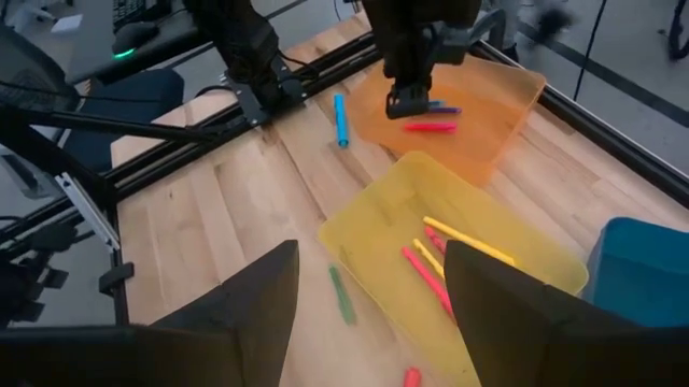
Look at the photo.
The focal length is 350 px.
(1) Approach-axis distance from fingertips to the yellow bin at pixel <364, 234>, please. [inches]
Solution: About 14.1 inches
